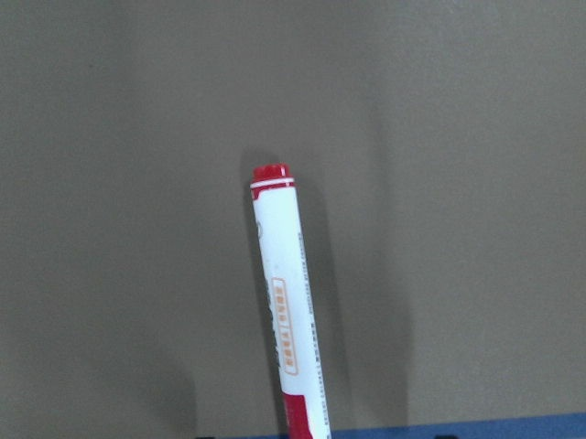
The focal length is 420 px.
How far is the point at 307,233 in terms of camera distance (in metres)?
0.162

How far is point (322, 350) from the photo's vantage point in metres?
0.163

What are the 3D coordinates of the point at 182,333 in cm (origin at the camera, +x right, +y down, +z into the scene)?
(-4.2, 4.3, 16.2)

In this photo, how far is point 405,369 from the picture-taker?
6.43 inches

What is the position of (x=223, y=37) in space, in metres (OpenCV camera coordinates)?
(-0.026, -0.069, 0.160)

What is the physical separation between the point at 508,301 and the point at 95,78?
17.9 cm

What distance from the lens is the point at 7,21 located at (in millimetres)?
159

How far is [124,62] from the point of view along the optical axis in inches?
6.29

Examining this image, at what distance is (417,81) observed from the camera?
0.529 feet

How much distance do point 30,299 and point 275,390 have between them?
100mm

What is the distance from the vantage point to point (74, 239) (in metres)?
0.161

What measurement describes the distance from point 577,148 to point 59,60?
200 mm

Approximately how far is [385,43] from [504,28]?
46mm

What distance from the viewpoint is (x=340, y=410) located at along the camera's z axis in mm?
164

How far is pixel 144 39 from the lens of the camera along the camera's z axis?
16.0cm

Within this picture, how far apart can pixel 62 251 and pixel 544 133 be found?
189 mm

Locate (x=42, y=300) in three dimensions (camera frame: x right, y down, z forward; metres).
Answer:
(-0.095, 0.030, 0.161)

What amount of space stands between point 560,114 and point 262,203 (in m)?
0.119
